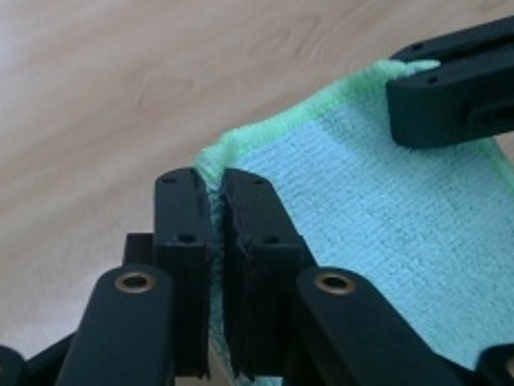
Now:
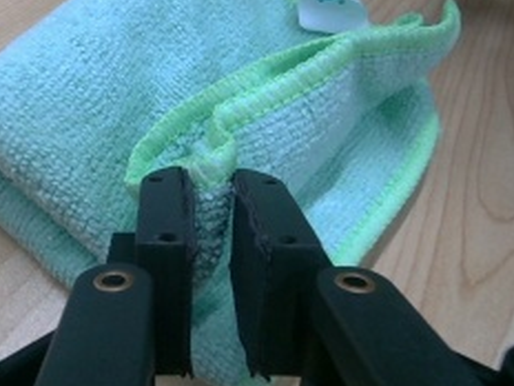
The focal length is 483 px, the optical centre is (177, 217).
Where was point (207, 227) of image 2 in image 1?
moved
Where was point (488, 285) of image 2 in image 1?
out of view
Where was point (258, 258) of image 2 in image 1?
on the gripper
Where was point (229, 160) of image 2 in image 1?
moved
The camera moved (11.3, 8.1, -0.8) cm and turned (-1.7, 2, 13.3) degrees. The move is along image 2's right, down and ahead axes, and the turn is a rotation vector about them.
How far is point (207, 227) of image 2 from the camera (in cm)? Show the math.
In image 1: it moved, so can't triangulate
Depth by eye ≈ 10.1 cm
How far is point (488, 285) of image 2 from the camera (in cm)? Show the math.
In image 1: out of view, so can't triangulate
Depth by eye ≈ 13.7 cm
